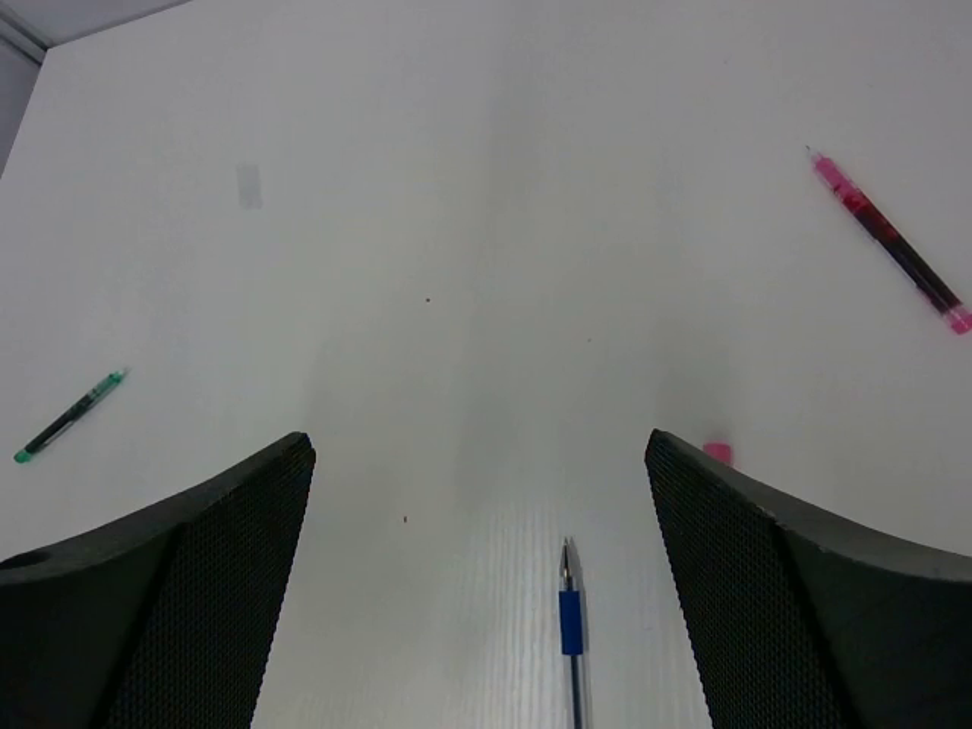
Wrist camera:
For someone facing the camera, would it be right to tell them the blue pen at [571, 629] is on their right compared to the pink cap at [960, 319]?
Answer:
Yes.
If every pixel's x is replaced by the image width minus x, which side of the pink cap at [960, 319] does the blue pen at [571, 629] land on, right or left?
Answer:
Right.
In OpenGL-style texture coordinates with v = 0 at the bottom of the image, which has the greater v, the pink cap at [960, 319] or the blue pen at [571, 629]?
Answer:
The pink cap.
A scanner reads this picture one horizontal line at a time, beginning with the bottom line. Which of the pink cap at [960, 319] or the blue pen at [571, 629] does it reach first?
Answer:
The blue pen.
